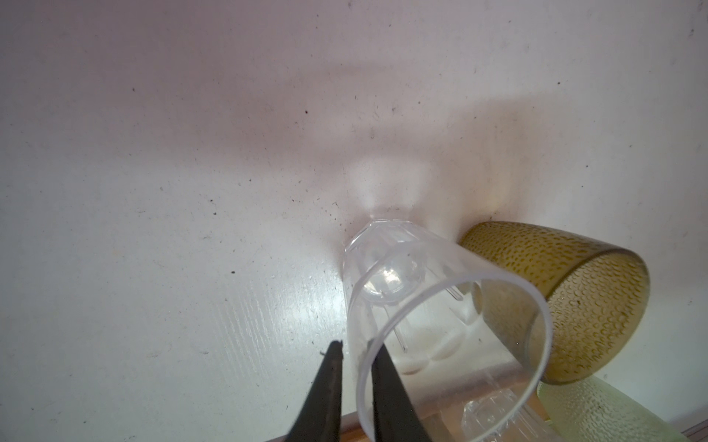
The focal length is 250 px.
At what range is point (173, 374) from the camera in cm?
16.5

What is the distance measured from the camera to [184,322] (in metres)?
0.16

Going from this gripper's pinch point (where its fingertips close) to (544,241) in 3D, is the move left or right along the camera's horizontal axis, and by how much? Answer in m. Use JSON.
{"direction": "right", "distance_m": 0.100}

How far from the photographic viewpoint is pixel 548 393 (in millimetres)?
246

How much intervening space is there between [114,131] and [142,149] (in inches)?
0.51

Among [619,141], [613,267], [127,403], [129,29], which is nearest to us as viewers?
[129,29]

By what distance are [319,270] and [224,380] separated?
0.10 metres

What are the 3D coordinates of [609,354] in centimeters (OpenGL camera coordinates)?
(14.1, -7.1, -13.8)

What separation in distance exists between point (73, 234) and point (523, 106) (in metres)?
0.27

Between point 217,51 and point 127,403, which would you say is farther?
point 127,403

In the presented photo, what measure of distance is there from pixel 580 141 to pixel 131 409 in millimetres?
362

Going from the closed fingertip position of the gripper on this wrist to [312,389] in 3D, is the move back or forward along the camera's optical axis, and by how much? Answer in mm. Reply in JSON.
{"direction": "back", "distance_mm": 23}

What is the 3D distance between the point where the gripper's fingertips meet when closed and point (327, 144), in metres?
0.10

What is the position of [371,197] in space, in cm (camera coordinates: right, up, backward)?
(1.0, 1.2, -16.1)

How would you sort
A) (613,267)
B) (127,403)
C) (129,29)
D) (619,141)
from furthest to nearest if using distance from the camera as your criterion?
(619,141)
(127,403)
(613,267)
(129,29)

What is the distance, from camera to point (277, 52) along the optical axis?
127mm

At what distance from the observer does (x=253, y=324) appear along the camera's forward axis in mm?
168

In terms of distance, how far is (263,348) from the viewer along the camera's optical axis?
176mm

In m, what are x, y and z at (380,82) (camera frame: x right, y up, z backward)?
(0.014, 0.072, -0.142)

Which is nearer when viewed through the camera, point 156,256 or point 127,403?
point 156,256

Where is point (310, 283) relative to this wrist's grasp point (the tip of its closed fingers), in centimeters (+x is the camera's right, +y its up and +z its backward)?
(-3.0, 0.9, -7.5)

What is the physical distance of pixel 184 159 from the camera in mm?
131

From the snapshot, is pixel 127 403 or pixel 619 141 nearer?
pixel 127 403

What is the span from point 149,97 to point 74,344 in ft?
0.47

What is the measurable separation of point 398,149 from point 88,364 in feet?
0.74

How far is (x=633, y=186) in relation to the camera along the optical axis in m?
0.21

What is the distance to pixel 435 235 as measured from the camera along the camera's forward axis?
7.02 inches
